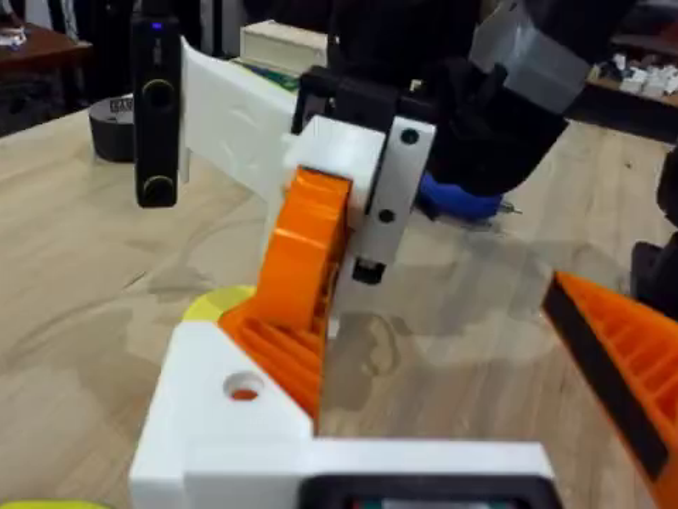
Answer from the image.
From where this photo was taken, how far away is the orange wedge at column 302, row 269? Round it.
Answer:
About 0.15m
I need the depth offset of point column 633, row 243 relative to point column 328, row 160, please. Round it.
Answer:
About 0.40m
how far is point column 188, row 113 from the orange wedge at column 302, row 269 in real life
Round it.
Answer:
About 0.18m
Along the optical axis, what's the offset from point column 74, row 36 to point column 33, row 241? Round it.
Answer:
About -1.88m
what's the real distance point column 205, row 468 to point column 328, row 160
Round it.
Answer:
About 0.12m
